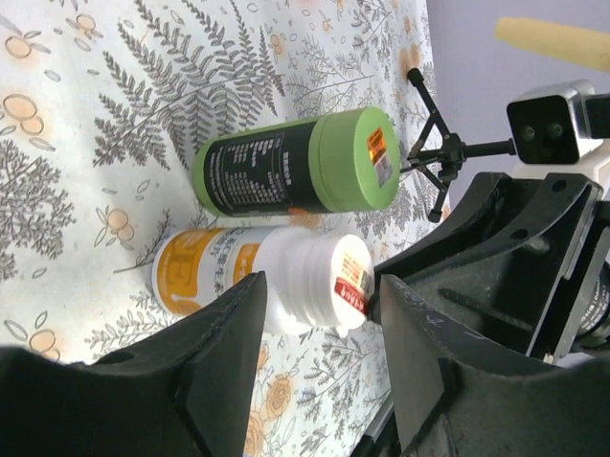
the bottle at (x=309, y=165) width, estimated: 45 millimeters.
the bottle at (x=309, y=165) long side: 114 millimeters.
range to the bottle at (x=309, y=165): 189 millimeters.
